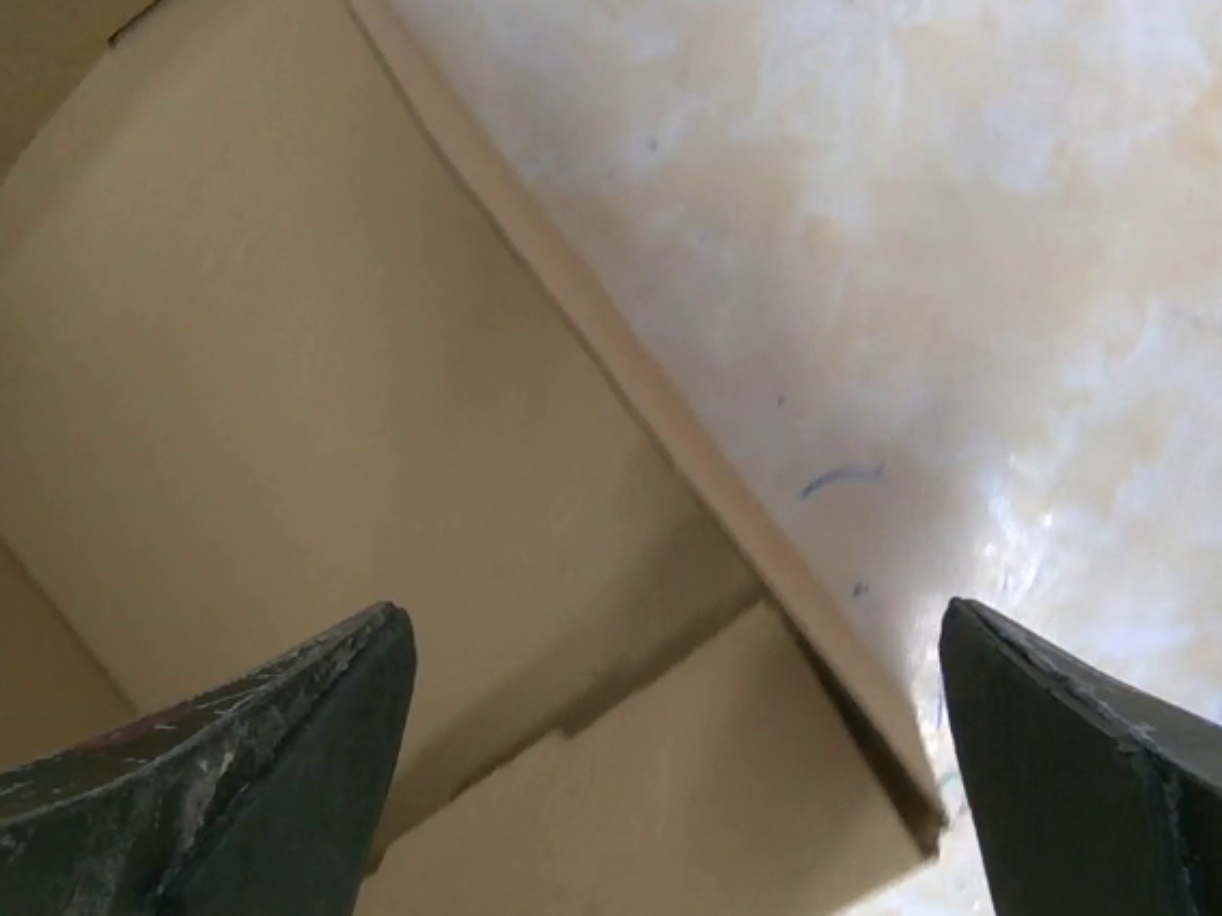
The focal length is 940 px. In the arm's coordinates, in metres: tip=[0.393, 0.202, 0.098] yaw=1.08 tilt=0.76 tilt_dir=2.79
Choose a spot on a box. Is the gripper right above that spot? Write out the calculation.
Box: pixel (214, 410)
Going straight down, the gripper lands at: (725, 540)
Error right in the picture ≈ -0.135 m
Error up in the picture ≈ 0.031 m
Picture right, in the arm's axes = (cos(yaw), sin(yaw)) = (cos(1.08), sin(1.08)) = (0.471, 0.882)
Picture up, in the arm's axes = (-sin(yaw), cos(yaw)) = (-0.882, 0.471)
Move = error right × picture right + error up × picture up = -0.135 × (0.471, 0.882) + 0.031 × (-0.882, 0.471) = (-0.091, -0.104) m
Target = tip + move = (0.393, 0.202) + (-0.091, -0.104) = (0.302, 0.098) m
Length of the move = √((-0.091)² + (-0.104)²) = 0.138 m
Lined up (within 0.02 m)? 0.138 ≥ 0.02, so no
